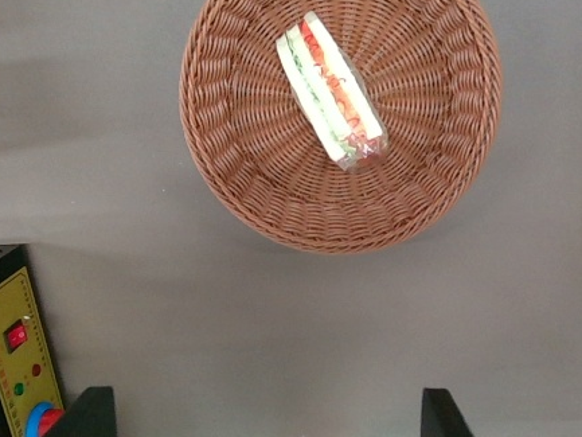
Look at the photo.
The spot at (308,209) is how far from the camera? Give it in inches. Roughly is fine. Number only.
21

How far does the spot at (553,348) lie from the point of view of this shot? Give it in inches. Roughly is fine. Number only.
23

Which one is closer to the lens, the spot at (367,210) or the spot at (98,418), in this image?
spot at (98,418)

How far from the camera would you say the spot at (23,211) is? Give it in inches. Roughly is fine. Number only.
23

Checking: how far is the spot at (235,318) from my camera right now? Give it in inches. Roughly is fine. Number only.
24

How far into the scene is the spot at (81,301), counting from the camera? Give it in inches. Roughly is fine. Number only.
24

